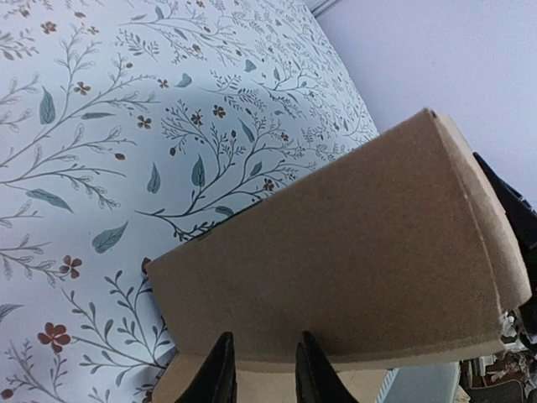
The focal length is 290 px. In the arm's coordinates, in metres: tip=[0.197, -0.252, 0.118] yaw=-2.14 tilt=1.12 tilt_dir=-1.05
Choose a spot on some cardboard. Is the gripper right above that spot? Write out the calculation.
Cardboard: at (387, 253)
Where the gripper would land: (145, 334)
Gap right in the image ≈ -0.001 m
Gap up in the image ≈ 0.023 m
Image right, in the arm's axes = (cos(yaw), sin(yaw)) = (cos(-2.14), sin(-2.14)) = (-0.539, -0.842)
Image up, in the arm's axes = (-sin(yaw), cos(yaw)) = (0.842, -0.539)
Move = gap right * image right + gap up * image up = -0.001 * (-0.539, -0.842) + 0.023 * (0.842, -0.539) = (0.020, -0.012) m
New position = tip + move = (0.197, -0.252) + (0.020, -0.012) = (0.217, -0.264) m
Distance to move = sqrt(0.020^2 + (-0.012)^2) = 0.023 m
Lined up (within 0.02 m)? 0.023 >= 0.02, so no
